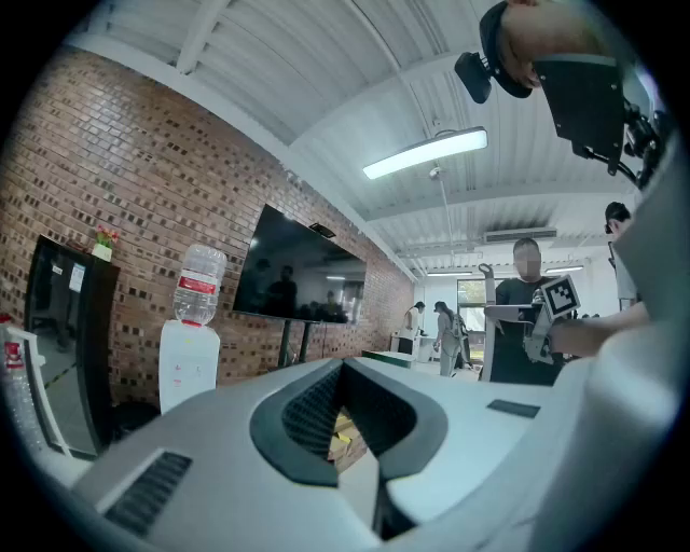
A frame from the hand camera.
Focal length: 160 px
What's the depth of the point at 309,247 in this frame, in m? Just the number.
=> 1.353
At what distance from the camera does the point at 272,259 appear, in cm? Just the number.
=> 108.9
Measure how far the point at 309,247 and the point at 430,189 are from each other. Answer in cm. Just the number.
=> 209.3
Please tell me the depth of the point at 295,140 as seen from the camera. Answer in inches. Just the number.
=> 60.2
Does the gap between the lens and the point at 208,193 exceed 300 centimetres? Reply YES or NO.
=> NO
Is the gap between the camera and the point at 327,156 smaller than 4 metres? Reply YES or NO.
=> YES
